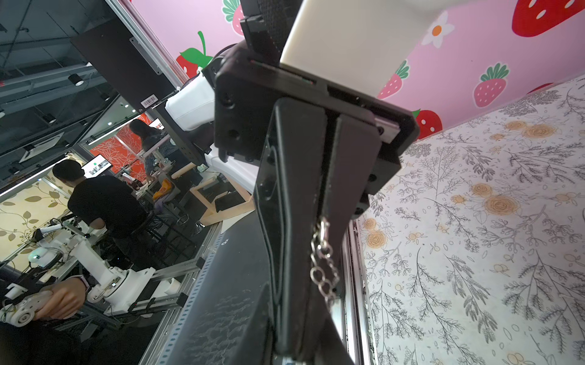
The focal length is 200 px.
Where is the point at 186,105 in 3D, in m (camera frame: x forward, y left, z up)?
(0.323, 0.160, 0.107)

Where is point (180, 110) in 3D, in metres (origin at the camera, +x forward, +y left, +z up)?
(0.328, 0.172, 0.101)

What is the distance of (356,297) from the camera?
360 mm

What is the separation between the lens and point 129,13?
20.37 inches

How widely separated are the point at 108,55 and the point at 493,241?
1014mm

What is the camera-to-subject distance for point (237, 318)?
459 millimetres

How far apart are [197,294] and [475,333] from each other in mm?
621

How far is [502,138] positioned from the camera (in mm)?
417

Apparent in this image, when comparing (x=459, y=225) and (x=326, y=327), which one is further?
(x=459, y=225)

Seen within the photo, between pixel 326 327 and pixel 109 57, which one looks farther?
pixel 109 57

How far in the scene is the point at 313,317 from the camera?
0.065 metres

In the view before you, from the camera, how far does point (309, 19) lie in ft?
0.256

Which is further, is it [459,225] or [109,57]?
[109,57]

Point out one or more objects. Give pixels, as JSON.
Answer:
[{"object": "necklace", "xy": [323, 253]}]

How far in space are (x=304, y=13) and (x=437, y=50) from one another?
57.6 centimetres

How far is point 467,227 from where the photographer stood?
0.338 meters

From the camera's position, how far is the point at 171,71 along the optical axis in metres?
0.584

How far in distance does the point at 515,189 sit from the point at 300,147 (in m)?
0.454
